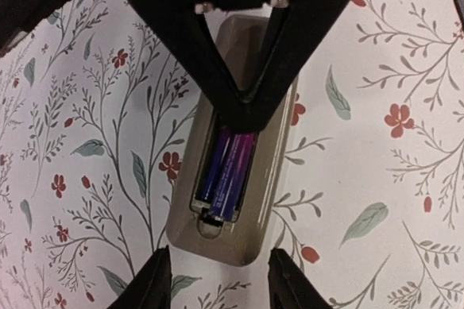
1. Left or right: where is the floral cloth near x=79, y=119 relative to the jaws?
Going by the photo, left.
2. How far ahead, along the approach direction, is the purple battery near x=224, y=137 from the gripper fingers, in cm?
Roughly 4.9 centimetres ahead of the tips.
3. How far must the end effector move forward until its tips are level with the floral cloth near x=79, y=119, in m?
Around 0.102 metres forward.
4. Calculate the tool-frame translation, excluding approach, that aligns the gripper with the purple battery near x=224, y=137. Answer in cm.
The gripper should go 0.2 centimetres right and 2.7 centimetres up.
